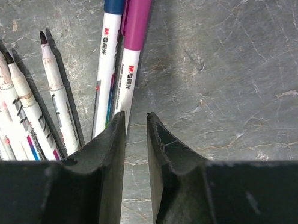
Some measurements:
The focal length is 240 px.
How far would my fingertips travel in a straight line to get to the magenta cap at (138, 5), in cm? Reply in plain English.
From the end effector fingertips to the magenta cap at (138, 5) it is 6.8 centimetres.
